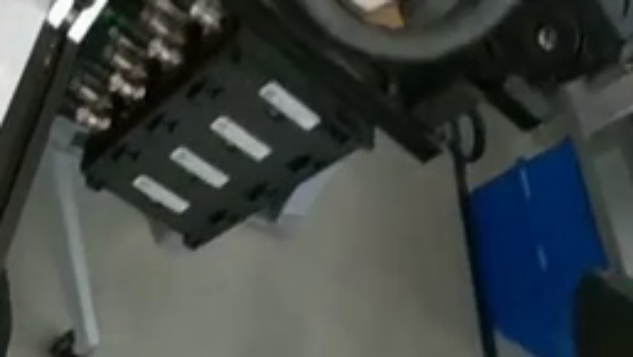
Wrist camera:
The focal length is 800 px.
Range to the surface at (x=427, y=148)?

0.558 m.

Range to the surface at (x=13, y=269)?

1.233 m.

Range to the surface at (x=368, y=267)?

2.042 m.

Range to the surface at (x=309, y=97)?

0.508 m.

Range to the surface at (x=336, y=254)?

1.964 m.

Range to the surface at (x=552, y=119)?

3.235 m.

